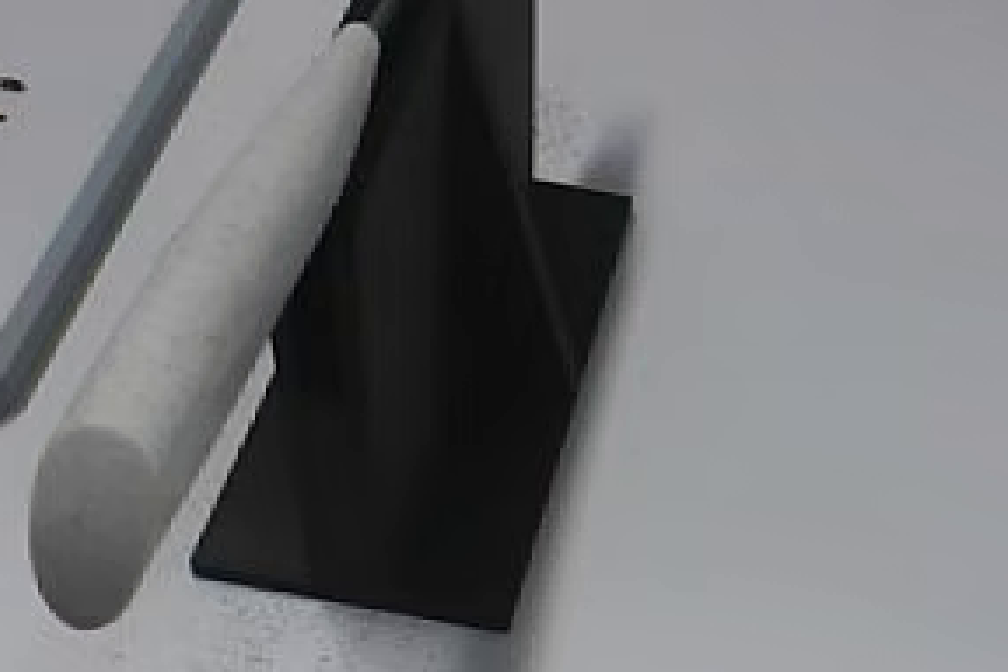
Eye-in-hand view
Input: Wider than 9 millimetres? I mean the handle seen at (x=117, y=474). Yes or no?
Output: Yes
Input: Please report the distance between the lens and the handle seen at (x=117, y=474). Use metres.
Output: It's about 0.248 metres away.
